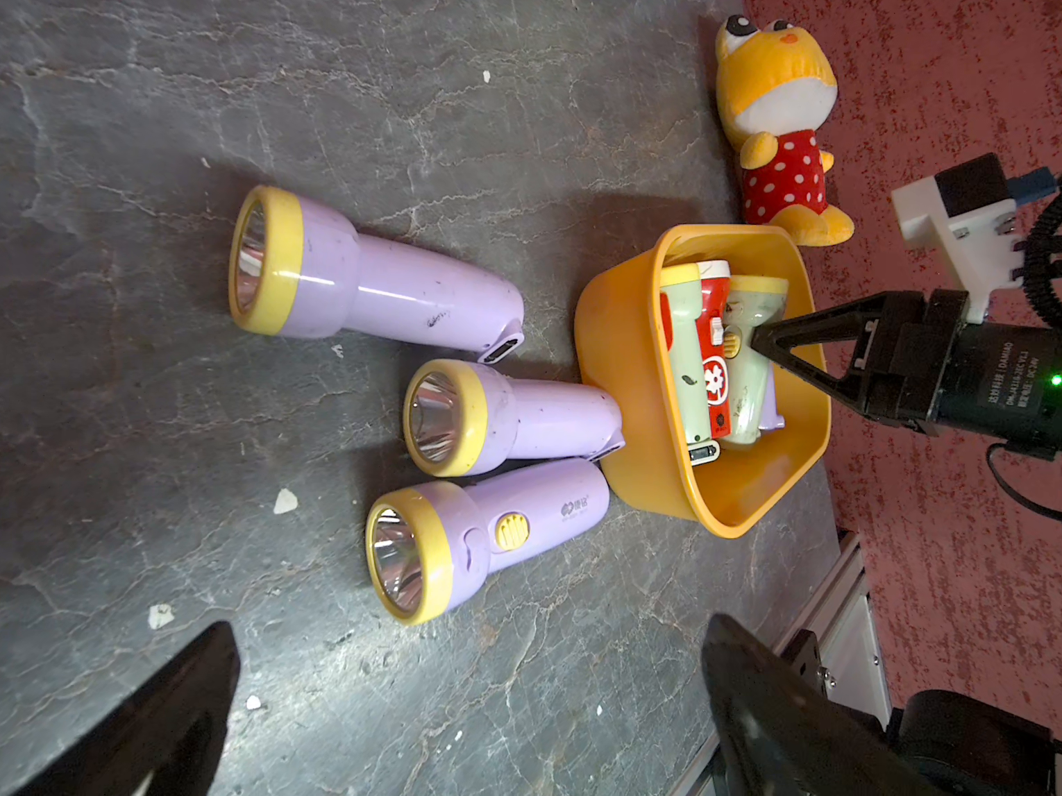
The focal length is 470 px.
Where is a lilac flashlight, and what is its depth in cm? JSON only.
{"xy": [320, 280], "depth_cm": 14.9}
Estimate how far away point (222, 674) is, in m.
0.089
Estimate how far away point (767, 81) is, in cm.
41.0
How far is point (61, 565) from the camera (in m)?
0.136
